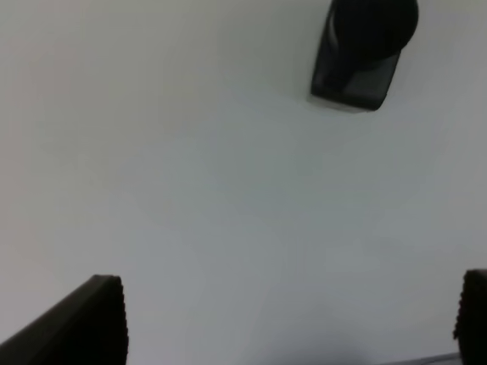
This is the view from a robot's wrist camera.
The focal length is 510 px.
Gripper needs to go left or right to reach the pump bottle at x=365, y=35?
a) left
b) right
Answer: b
Vertical offset of the pump bottle at x=365, y=35 w.r.t. gripper axis, end-effector frame.
a) down: 4 cm
b) up: 4 cm
Answer: b
How far does the hand need to go straight ahead to be even with the pump bottle at x=365, y=35?
a) 10 cm
b) 7 cm
Answer: a
